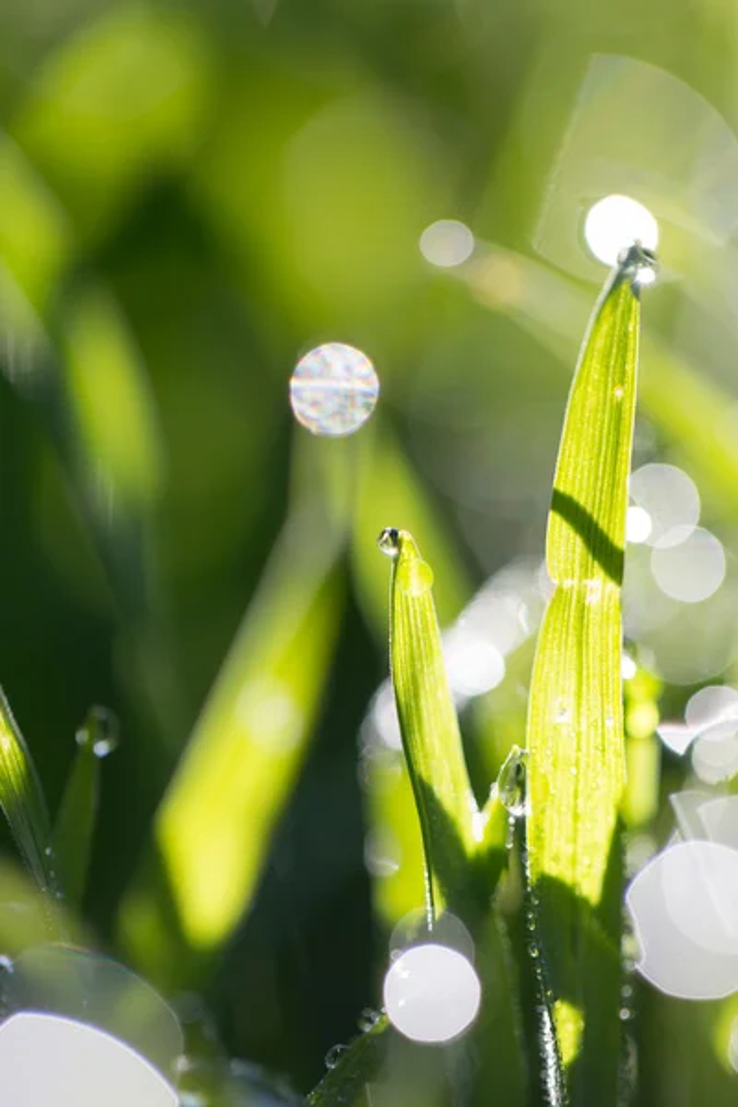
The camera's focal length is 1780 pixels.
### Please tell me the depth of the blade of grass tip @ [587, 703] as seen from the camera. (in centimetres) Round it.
8 cm

